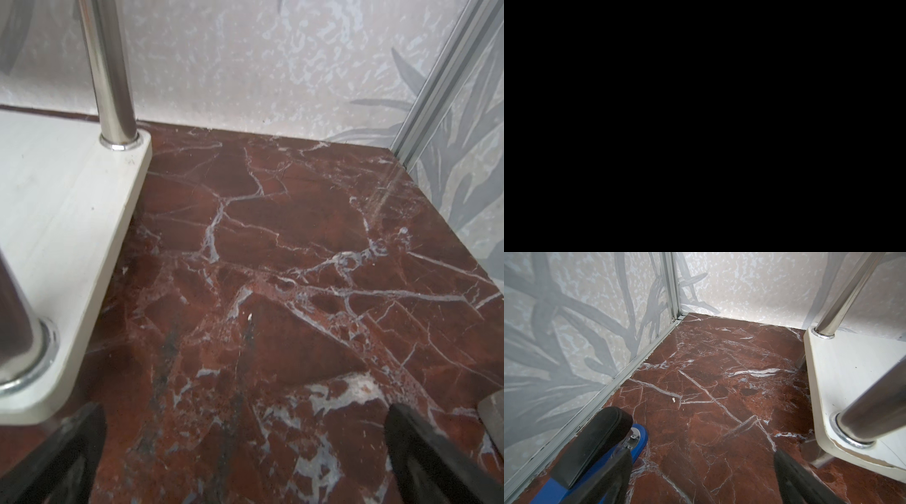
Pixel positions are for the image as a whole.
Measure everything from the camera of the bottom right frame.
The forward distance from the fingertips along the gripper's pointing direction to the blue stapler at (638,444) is 0.057 meters.
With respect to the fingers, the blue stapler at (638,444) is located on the left.
